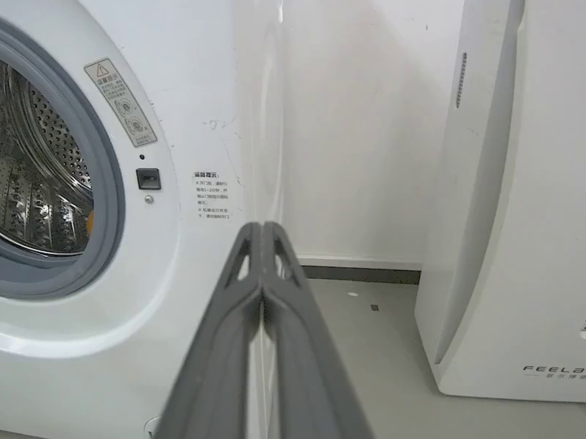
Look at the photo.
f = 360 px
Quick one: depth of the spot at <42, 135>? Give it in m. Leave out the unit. 0.623
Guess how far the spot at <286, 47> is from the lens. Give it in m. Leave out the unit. 0.742
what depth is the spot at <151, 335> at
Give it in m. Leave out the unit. 0.413
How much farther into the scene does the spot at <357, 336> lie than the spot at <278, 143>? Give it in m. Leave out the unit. 0.158
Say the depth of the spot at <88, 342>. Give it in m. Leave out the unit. 0.448
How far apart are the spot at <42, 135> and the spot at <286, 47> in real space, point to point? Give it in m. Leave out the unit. 0.508
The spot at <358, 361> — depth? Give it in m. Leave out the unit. 0.759
